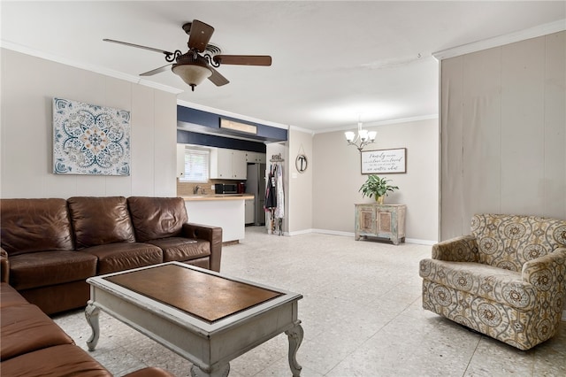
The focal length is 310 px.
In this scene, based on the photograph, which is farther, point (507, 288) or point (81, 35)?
point (81, 35)

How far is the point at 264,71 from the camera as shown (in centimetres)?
371

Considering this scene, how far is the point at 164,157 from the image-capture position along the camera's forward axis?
4348mm

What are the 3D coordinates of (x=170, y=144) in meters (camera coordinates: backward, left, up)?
(-4.43, 1.58, 0.62)

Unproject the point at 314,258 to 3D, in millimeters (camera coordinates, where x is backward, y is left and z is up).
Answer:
(-4715, -470, -1052)

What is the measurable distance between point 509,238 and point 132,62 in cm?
406

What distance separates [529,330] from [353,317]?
1159 mm

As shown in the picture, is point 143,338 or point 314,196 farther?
point 314,196

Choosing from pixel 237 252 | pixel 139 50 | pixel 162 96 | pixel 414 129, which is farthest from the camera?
pixel 414 129

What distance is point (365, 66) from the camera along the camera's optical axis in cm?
357

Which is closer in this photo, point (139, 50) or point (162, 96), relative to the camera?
point (139, 50)

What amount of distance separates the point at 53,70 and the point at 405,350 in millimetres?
4173

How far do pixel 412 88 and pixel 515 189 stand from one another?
2.06 m

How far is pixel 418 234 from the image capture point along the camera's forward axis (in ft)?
19.8

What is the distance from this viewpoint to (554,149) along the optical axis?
262cm

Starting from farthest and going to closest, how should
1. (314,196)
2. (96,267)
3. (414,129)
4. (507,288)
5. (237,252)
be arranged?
1. (314,196)
2. (414,129)
3. (237,252)
4. (96,267)
5. (507,288)

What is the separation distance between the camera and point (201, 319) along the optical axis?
4.57 feet

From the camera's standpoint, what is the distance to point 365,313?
267cm

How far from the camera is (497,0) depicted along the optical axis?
2277 mm

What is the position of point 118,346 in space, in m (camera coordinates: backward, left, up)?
(-2.10, 1.09, -1.05)

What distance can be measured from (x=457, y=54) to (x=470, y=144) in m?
0.90

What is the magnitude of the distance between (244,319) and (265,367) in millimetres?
658

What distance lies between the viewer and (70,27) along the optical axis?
2734mm
